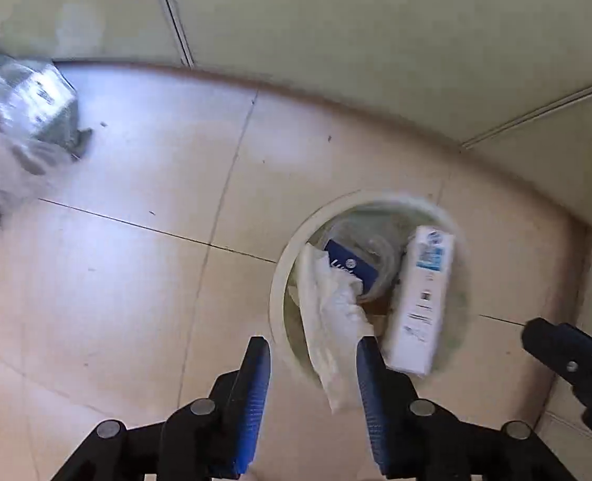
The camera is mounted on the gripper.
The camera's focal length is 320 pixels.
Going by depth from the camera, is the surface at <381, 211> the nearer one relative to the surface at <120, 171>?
Yes
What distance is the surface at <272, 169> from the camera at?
379 mm
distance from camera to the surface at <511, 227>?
405 mm
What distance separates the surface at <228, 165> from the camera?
375 mm
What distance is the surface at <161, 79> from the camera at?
363 mm
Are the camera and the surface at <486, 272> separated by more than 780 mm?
No
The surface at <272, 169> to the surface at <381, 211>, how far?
167 mm
